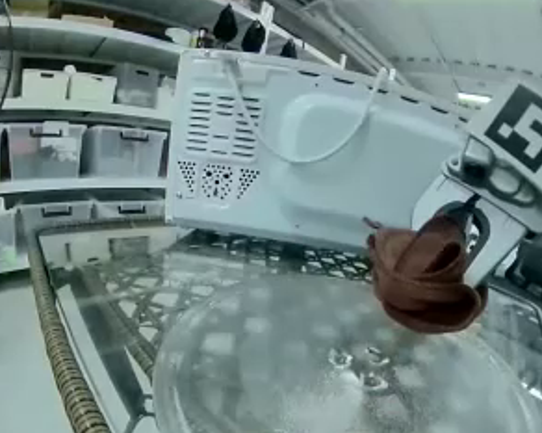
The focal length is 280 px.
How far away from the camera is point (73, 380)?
10.8 cm

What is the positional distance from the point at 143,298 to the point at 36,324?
1341 millimetres

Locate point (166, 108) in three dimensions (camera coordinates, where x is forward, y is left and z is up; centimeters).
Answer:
(166.6, 61.1, 66.2)

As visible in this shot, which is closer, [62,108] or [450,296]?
[450,296]

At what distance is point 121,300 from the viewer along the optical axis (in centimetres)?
22.8

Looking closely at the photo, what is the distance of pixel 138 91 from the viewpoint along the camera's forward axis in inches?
60.71

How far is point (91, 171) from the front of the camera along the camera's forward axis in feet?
4.948

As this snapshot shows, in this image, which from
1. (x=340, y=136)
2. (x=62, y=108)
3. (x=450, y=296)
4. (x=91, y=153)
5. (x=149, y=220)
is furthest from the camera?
(x=91, y=153)

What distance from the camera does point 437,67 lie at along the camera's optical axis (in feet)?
11.660

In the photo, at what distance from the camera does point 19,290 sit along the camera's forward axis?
1236mm

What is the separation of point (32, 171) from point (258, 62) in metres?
1.506

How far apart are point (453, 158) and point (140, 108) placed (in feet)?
5.592

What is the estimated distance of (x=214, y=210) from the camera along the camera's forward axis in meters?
0.397

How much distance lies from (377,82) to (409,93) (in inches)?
1.81

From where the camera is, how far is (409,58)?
12.362 feet

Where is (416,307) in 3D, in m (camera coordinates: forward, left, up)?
(0.194, -0.114, -0.065)

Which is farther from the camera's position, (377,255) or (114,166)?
(114,166)

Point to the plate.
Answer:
(355, 393)
